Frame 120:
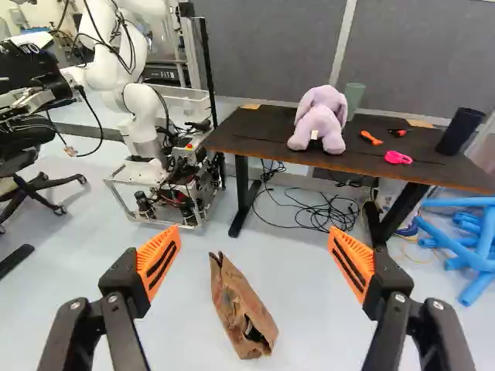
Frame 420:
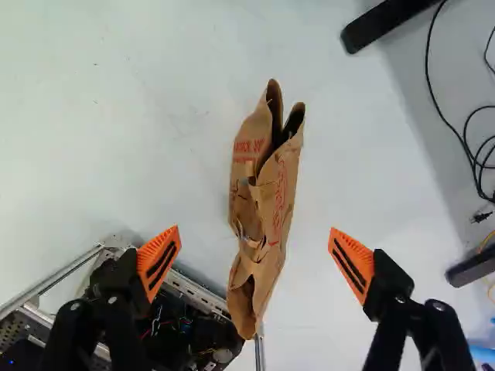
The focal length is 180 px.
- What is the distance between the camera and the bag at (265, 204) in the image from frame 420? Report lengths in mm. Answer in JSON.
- {"estimate_mm": 260}
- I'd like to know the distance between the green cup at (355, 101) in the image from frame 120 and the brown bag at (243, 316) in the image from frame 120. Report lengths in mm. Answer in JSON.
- {"estimate_mm": 1086}
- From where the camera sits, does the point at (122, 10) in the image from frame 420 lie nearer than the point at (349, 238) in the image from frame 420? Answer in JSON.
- {"estimate": false}
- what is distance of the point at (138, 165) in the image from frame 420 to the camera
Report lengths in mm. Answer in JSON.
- {"estimate_mm": 543}
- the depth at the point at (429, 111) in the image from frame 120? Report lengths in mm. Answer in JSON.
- {"estimate_mm": 1031}
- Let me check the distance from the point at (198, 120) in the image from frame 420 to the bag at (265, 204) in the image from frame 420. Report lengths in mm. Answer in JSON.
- {"estimate_mm": 381}
